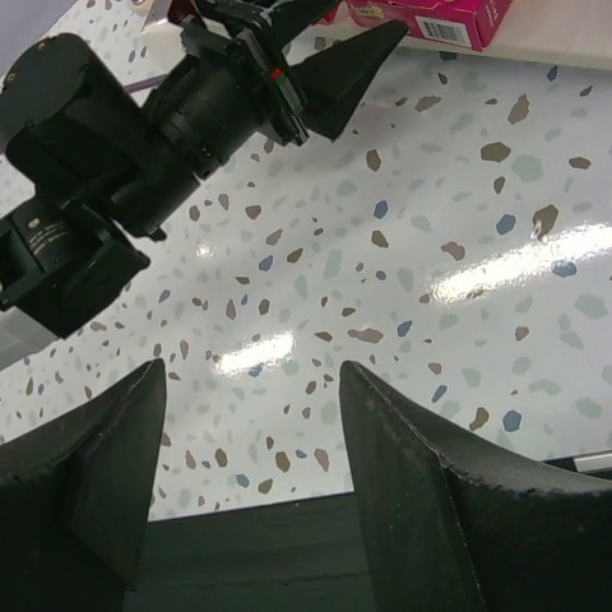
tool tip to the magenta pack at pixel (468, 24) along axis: 25.3 cm.
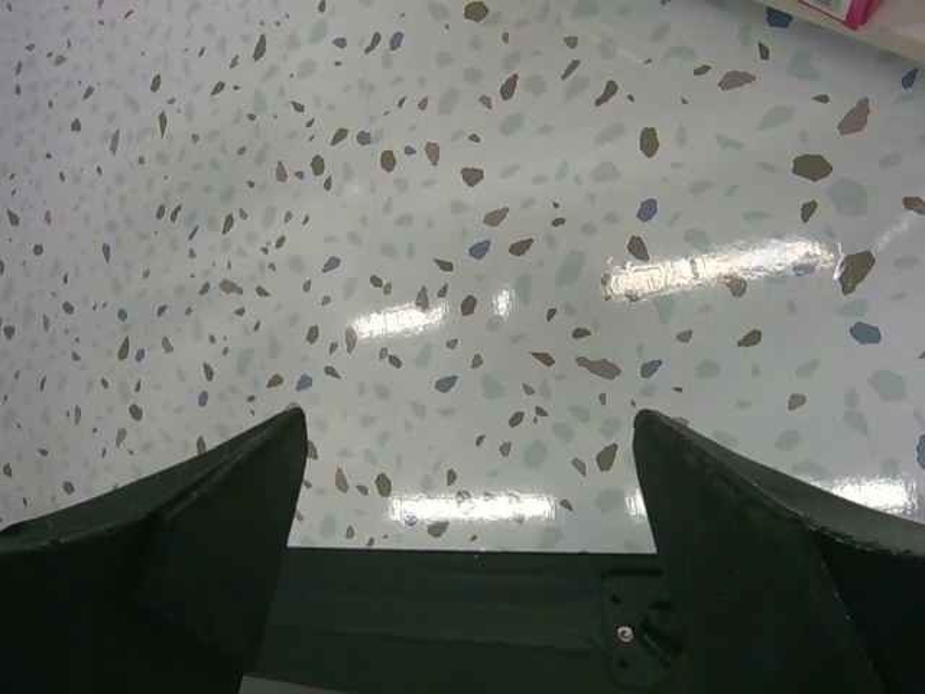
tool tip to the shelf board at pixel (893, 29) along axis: 20.9 cm.
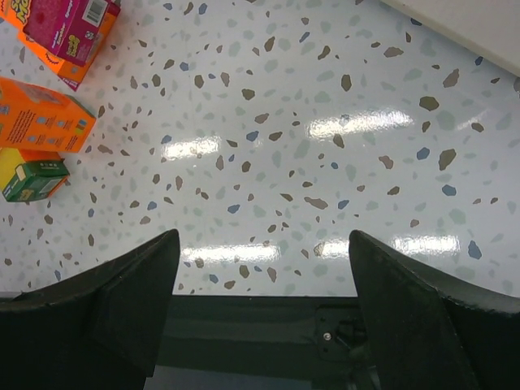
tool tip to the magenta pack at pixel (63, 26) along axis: 35.5 cm.
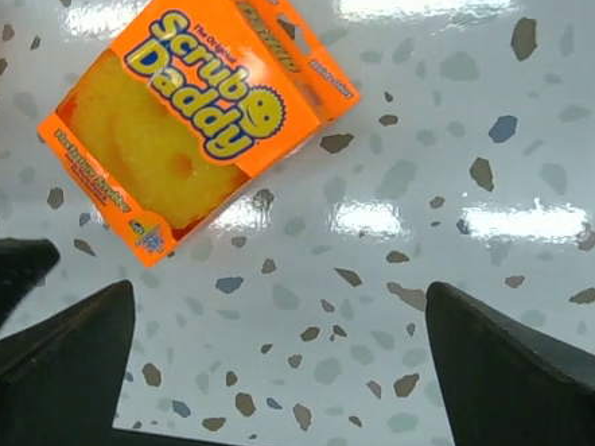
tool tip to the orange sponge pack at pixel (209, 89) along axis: 14.6 cm.
